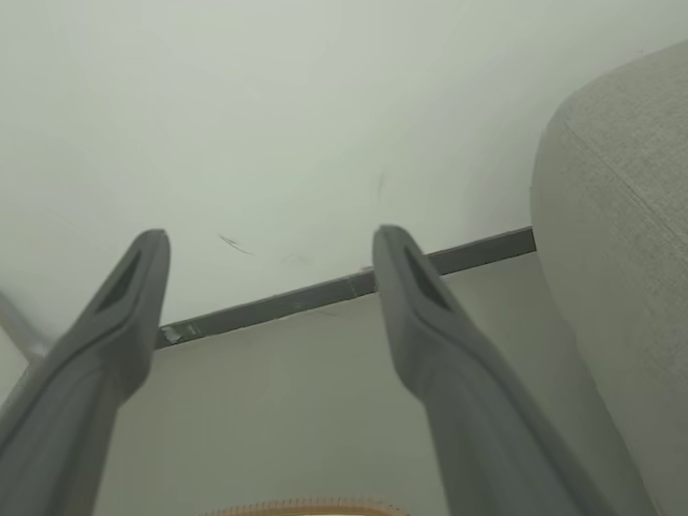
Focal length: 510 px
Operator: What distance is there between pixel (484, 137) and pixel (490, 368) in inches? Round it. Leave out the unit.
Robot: 30
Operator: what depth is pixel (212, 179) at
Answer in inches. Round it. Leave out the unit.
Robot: 32
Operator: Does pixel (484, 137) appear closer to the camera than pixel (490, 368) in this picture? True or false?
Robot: false
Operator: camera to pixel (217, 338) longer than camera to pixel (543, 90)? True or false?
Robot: true
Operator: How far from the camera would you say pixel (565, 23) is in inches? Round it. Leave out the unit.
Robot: 28
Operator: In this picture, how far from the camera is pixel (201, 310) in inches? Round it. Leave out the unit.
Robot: 38
